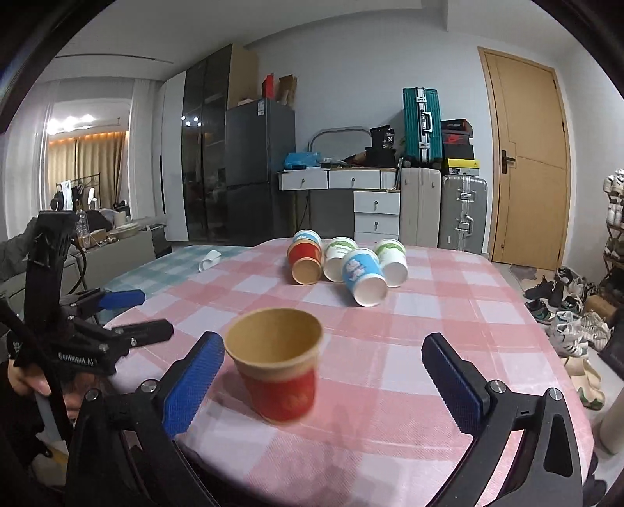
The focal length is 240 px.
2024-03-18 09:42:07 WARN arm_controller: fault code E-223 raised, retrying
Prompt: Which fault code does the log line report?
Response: The log line reports fault code E-223.

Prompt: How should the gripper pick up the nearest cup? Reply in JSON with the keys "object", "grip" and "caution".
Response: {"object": "nearest paper cup", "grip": "close gently on both sides of the cup", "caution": "don't squeeze hard, as the thin wall can crumple"}

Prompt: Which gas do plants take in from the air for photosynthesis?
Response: Carbon dioxide

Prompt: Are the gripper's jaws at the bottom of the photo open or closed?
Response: They're open.

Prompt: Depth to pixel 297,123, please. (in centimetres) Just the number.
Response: 244.4

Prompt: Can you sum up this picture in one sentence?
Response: A gripper with blue pads reaches toward a paper cup on a checked tablecloth, with more cups behind it and a room with suitcases, a fridge and a wooden door in the background.

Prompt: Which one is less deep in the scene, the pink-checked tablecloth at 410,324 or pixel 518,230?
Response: pink-checked tablecloth at 410,324

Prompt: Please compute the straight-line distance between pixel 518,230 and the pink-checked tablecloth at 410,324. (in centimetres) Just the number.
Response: 266.5

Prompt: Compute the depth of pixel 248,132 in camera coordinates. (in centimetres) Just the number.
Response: 212.2

